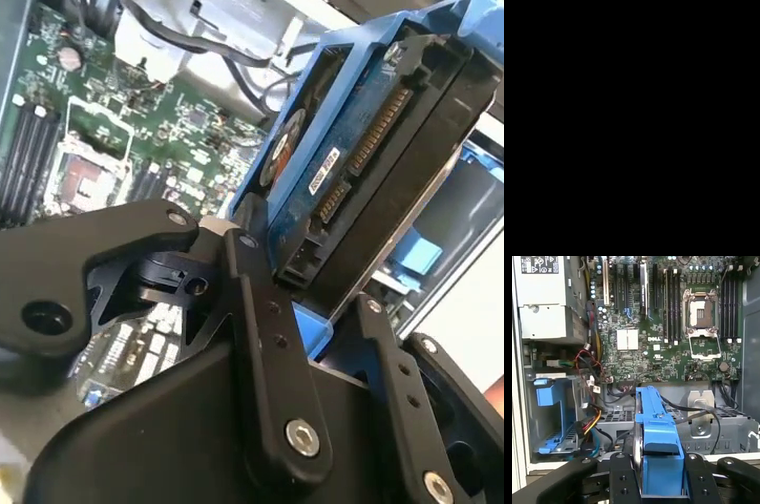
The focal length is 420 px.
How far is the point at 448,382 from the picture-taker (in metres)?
0.100

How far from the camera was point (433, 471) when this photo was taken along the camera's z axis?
6.8 centimetres

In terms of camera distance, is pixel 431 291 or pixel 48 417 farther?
pixel 431 291

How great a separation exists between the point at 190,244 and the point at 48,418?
56 millimetres

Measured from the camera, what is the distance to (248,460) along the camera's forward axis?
0.208ft

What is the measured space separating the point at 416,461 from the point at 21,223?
0.494 metres

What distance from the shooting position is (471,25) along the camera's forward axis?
0.087 meters

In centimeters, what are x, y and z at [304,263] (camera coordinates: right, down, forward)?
(1.5, 0.3, 11.3)

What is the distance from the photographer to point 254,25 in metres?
0.293

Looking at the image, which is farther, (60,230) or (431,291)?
(431,291)

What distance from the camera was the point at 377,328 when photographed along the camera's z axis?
0.351 ft

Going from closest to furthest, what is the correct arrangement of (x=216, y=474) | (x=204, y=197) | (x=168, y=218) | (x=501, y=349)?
(x=216, y=474)
(x=168, y=218)
(x=204, y=197)
(x=501, y=349)

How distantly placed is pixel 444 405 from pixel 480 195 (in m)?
0.276

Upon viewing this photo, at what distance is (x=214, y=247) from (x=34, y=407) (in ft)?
0.205

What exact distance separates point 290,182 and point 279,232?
1.9 centimetres

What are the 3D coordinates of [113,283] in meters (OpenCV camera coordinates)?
(-0.032, 0.007, 0.097)

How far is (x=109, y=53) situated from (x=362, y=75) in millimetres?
338

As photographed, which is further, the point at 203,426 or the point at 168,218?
the point at 168,218

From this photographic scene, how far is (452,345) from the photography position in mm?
546

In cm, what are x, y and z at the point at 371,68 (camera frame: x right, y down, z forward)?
(3.5, -5.3, 11.8)

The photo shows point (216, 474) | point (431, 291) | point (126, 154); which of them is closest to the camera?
point (216, 474)

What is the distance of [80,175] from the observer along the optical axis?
0.439 meters

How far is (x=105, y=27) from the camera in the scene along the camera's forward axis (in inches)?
15.24
